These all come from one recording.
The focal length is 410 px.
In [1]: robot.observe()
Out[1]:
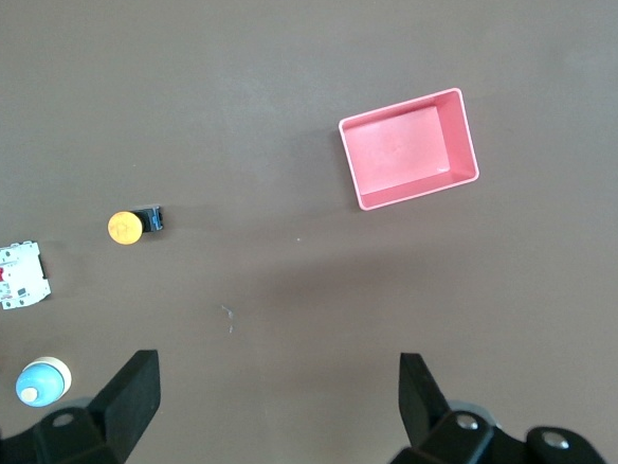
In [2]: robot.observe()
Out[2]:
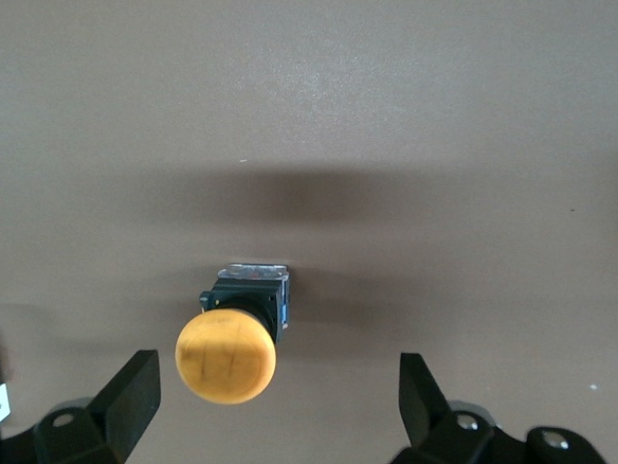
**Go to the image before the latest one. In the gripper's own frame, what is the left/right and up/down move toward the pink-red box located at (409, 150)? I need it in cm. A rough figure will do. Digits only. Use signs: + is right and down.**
(14, -10)

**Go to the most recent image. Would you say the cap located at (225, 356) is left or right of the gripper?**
left

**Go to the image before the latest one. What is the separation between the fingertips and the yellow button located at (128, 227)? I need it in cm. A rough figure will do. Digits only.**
37

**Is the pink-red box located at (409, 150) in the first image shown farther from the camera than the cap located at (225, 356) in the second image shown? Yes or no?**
Yes

